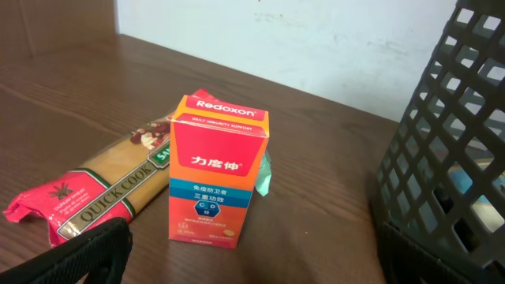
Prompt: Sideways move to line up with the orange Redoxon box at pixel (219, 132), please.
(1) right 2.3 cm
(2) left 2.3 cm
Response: 2

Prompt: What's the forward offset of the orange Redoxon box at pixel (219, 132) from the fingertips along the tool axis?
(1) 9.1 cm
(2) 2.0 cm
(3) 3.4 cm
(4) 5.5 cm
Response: 1

